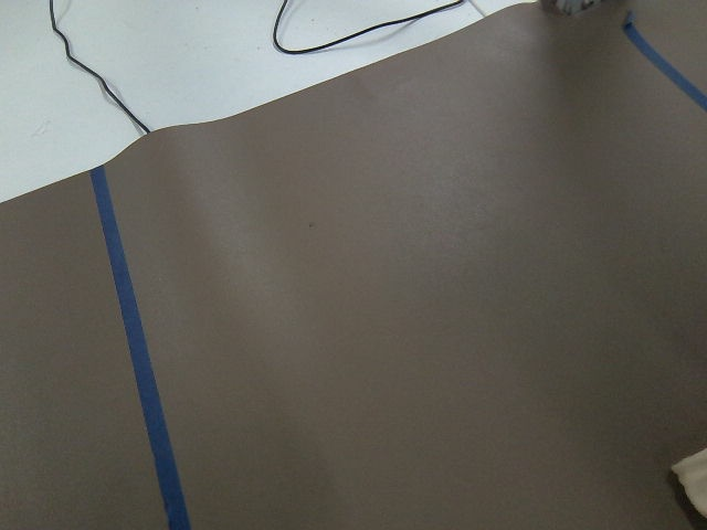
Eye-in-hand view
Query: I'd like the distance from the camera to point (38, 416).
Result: Point (38, 416) appears at a camera distance of 28.0 centimetres.
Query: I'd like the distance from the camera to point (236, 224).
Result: Point (236, 224) appears at a camera distance of 33.1 centimetres.
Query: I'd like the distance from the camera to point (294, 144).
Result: Point (294, 144) appears at a camera distance of 36.1 centimetres.
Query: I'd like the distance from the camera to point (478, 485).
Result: Point (478, 485) appears at a camera distance of 24.5 centimetres.
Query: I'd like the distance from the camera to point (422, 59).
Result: Point (422, 59) appears at a camera distance of 39.2 centimetres.
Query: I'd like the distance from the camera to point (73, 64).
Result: Point (73, 64) appears at a camera distance of 59.1 centimetres.
